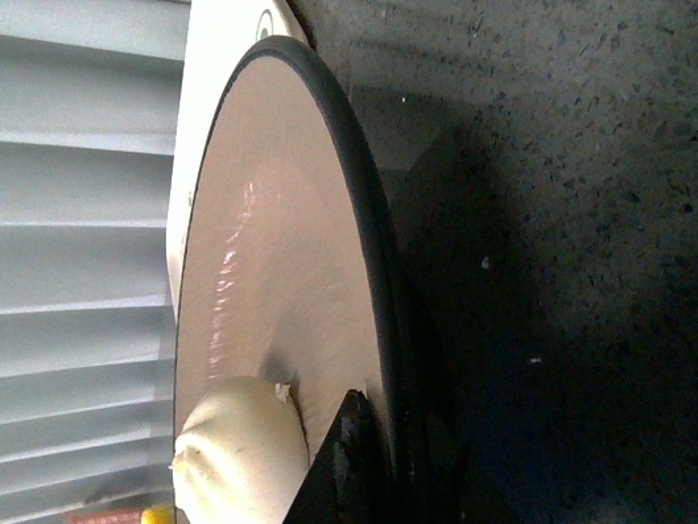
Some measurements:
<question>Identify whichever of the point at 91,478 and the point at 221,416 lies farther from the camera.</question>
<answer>The point at 91,478.</answer>
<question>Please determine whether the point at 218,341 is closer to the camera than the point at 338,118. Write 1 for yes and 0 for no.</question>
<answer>0</answer>
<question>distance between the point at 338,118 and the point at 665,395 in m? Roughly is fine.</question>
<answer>About 0.08 meters.</answer>
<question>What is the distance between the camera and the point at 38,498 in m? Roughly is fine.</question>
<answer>About 1.10 meters.</answer>
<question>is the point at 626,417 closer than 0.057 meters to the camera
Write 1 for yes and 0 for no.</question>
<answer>0</answer>
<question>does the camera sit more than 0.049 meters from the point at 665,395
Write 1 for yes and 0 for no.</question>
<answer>1</answer>
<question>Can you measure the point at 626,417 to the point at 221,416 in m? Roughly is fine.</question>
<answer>About 0.11 meters.</answer>
